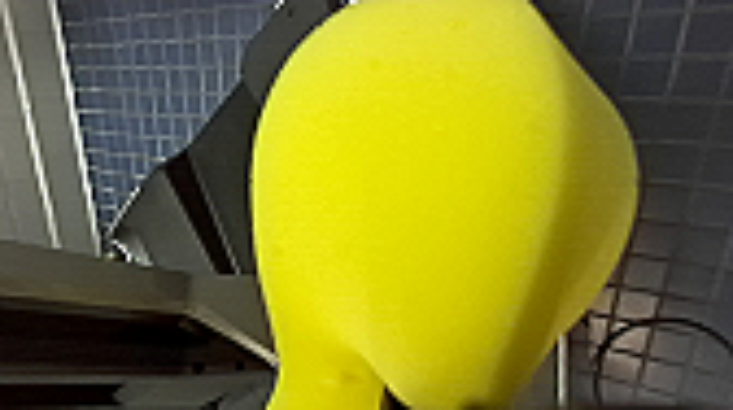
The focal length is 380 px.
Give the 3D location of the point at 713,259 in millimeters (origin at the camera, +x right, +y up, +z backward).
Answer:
(474, -68, -501)

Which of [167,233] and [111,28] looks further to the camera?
[111,28]

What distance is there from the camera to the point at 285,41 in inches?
14.39

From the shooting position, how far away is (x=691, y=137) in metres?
0.478

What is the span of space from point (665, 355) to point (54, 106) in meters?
1.331

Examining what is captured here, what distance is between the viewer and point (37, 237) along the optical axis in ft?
3.128

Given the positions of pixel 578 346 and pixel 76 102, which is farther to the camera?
pixel 76 102

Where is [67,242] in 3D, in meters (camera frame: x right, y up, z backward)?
(-0.766, -0.089, -1.005)

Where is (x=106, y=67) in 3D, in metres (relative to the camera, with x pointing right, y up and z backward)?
(-0.568, 0.321, -0.863)

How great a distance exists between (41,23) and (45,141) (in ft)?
0.893

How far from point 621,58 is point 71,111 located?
115.9 cm

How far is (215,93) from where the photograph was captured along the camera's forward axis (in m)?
0.750

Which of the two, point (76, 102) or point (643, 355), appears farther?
point (76, 102)

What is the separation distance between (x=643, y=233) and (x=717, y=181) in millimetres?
103

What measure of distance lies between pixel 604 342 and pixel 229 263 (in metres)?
0.564

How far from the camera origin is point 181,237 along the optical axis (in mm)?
496

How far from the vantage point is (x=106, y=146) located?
937 mm

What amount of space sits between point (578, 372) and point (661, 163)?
34.4cm

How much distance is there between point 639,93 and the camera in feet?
1.605

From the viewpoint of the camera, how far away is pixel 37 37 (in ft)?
2.873

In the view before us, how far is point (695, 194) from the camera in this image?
1.612 ft
